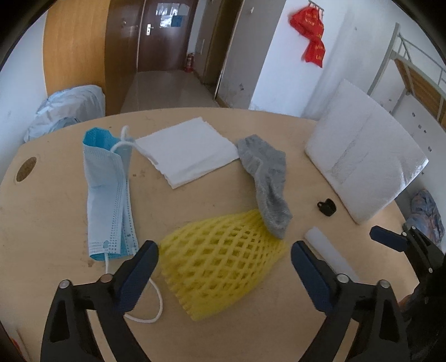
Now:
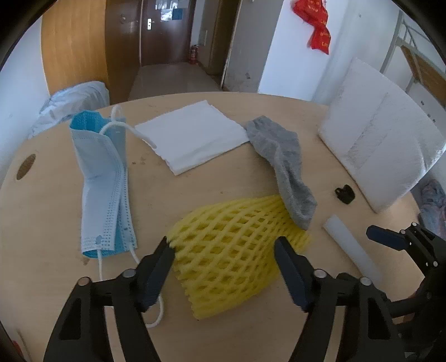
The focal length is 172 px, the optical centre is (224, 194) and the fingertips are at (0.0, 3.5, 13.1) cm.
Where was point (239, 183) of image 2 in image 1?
[228, 197]
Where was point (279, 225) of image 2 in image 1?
[262, 236]
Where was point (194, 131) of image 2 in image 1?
[190, 148]
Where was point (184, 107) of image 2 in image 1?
[180, 123]
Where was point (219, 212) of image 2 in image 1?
[211, 227]
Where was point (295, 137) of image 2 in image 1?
[282, 156]
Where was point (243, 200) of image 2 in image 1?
[232, 215]
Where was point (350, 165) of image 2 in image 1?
[333, 180]
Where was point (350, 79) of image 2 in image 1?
[336, 101]
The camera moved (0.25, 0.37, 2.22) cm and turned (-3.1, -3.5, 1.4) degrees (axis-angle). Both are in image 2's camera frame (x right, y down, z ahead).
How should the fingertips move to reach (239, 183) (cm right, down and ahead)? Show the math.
In image 1: (228, 197)
Lens distortion: small
With the camera's turn undone = (228, 197) rotated by (3.1, 3.5, -1.4) degrees = (239, 187)
Parallax in y = 187 − 183 = 4 px, too small to triangulate
Depth by eye ≈ 17.1 cm
Right of the camera = (x − centre x) × depth ÷ focal length = (239 − 224) × 17.1 ÷ 172 = 1.5 cm
Down from the camera = (y − centre y) × depth ÷ focal length = (183 − 194) × 17.1 ÷ 172 = -1.1 cm
Offset = (right, down, depth) − fingertips = (1.5, -1.1, 17.1) − (0.0, 3.5, 13.1) = (1.5, -4.6, 4.0) cm
Between the fingers? no
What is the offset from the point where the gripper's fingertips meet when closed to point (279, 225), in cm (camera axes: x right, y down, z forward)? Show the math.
In image 1: (262, 236)
Lens distortion: small
With the camera's turn undone = (262, 236) rotated by (3.1, 3.5, -1.4) degrees = (274, 226)
Parallax in x = 274 − 279 = -5 px, too small to triangulate
Depth by eye ≈ 12.4 cm
Right of the camera ≈ 4.2 cm
Down from the camera ≈ 2.3 cm
Offset = (right, down, depth) − fingertips = (4.2, 2.3, 12.4) − (0.0, 3.5, 13.1) = (4.2, -1.2, -0.7) cm
Between the fingers? maybe
